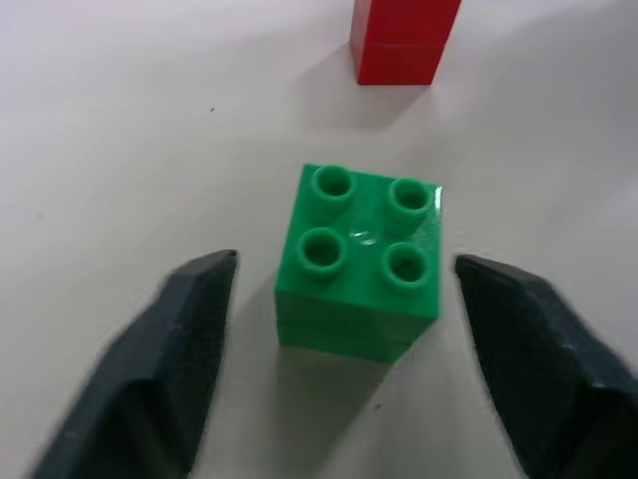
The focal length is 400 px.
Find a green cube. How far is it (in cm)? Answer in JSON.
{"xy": [359, 262], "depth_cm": 8.5}
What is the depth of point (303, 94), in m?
0.168
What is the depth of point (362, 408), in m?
0.101
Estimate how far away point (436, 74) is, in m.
0.174
